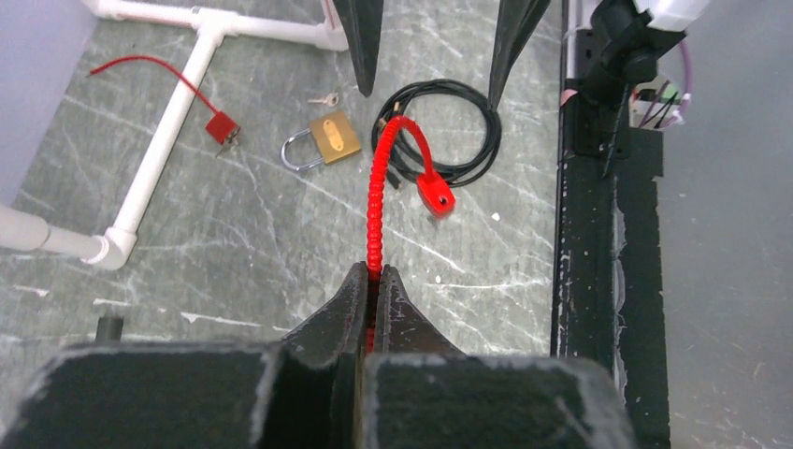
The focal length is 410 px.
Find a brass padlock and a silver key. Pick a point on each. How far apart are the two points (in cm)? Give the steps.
Brass padlock: pixel (331, 130), depth ~ 52.7 cm
Silver key: pixel (331, 98), depth ~ 56.1 cm
Difference in the image plane ~ 5.3 cm
Depth difference = 56.1 - 52.7 = 3.4 cm
Distance = sqrt(difference in the image plane**2 + depth difference**2) = sqrt(5.3**2 + 3.4**2) = 6.3 cm
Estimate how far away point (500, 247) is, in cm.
48.9
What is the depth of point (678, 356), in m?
0.441
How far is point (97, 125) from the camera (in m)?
0.564
